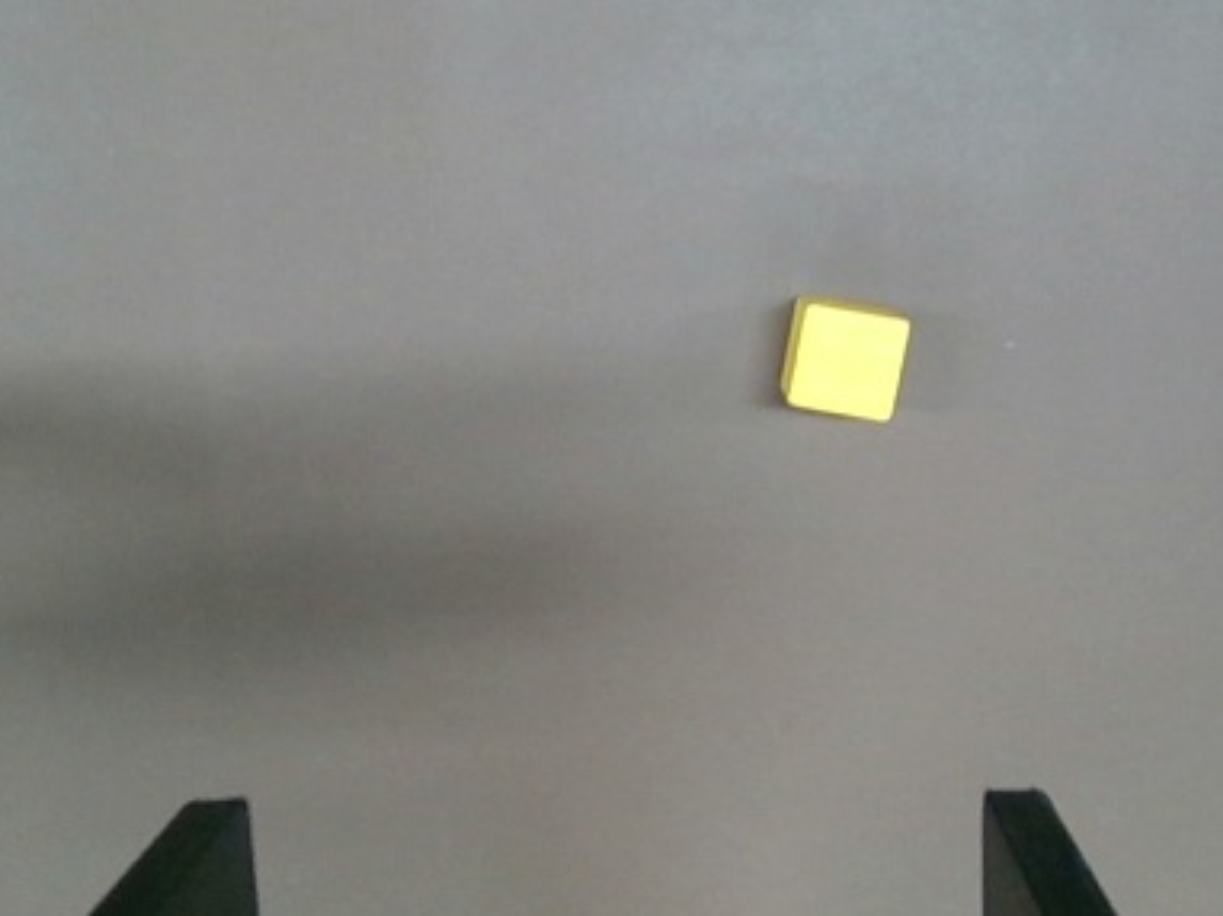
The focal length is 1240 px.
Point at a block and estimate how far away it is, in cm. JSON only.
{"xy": [846, 357], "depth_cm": 59.2}
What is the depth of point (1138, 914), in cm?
68.6
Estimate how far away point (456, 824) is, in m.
0.673
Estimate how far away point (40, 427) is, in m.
0.637
